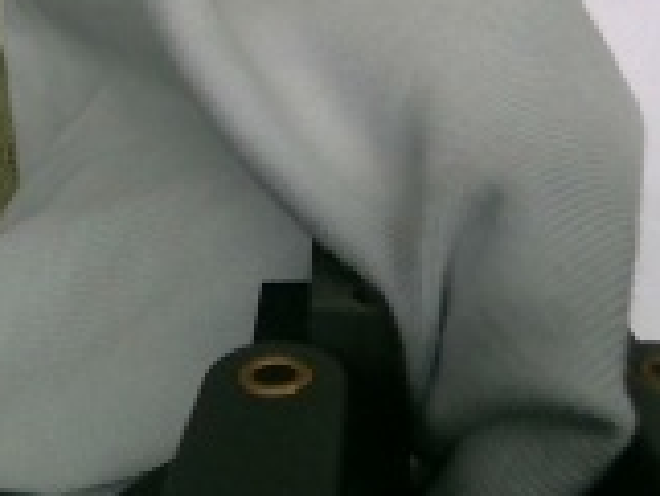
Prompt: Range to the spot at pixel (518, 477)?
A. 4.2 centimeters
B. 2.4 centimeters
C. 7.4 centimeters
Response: C.

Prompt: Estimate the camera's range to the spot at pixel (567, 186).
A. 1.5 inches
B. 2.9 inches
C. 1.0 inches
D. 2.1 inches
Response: B.

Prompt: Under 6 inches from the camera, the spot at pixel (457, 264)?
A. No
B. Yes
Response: B.

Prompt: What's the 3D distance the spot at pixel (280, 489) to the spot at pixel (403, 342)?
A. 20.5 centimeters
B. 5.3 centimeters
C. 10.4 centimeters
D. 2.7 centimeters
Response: D.

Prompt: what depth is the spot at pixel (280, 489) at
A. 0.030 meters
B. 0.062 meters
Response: B.

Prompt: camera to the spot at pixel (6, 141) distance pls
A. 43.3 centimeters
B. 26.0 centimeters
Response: A.

